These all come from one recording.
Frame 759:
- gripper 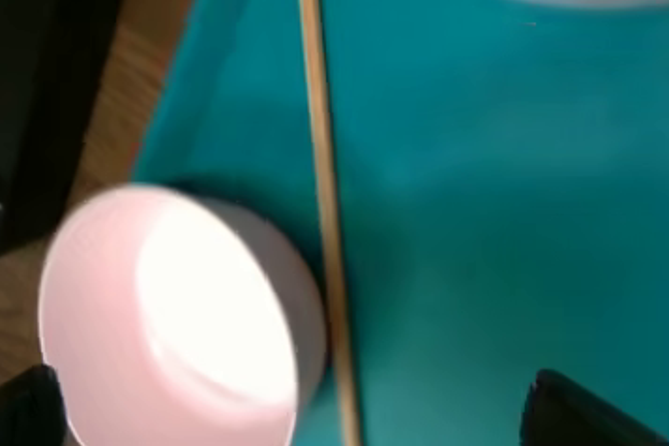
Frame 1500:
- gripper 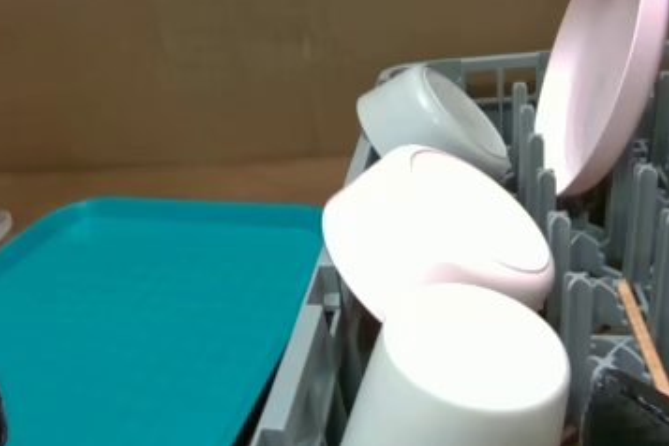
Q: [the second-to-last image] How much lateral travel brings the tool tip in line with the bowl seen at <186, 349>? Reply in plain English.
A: That's 4.8 centimetres left.
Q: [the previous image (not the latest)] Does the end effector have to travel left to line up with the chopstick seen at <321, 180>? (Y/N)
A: N
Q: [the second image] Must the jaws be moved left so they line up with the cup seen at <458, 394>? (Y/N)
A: N
